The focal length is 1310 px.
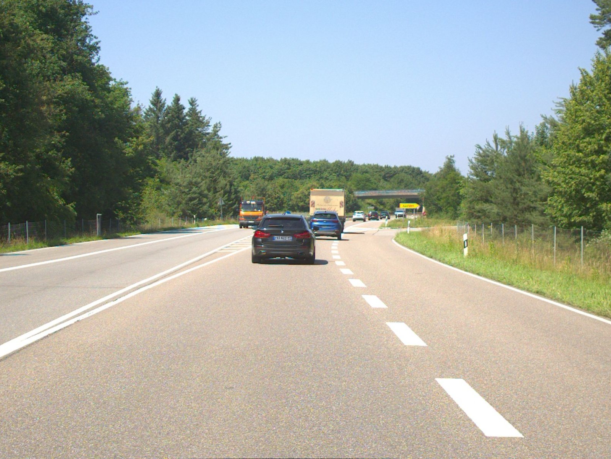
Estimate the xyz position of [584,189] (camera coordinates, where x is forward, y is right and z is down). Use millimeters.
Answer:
(58799, 12501, -1774)

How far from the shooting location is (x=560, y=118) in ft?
242

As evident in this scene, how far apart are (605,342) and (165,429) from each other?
829 centimetres

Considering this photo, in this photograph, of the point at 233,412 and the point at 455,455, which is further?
the point at 233,412

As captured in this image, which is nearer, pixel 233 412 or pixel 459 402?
pixel 233 412

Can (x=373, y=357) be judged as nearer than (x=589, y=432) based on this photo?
No

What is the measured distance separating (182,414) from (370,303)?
1159 cm

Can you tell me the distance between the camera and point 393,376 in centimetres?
1205

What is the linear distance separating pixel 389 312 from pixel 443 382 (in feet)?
26.2

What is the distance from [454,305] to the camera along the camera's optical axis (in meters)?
21.7

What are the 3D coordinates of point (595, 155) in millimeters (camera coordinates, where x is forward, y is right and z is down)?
(58275, 12843, -3255)

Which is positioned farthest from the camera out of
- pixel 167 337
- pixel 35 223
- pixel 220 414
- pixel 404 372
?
pixel 35 223

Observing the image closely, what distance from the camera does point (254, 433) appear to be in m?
8.86

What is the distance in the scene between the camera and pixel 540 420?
9.62 m

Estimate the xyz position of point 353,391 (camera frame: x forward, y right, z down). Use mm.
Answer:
(10943, 401, 1346)

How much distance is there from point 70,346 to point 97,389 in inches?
141

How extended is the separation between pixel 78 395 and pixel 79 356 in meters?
2.81

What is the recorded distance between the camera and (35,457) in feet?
26.1

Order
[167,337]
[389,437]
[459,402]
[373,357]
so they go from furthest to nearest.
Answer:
[167,337] → [373,357] → [459,402] → [389,437]

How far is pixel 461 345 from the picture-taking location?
15.0m

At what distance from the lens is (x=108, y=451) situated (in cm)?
823

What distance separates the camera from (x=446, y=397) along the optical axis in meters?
10.7

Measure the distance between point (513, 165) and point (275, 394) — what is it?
2782 inches
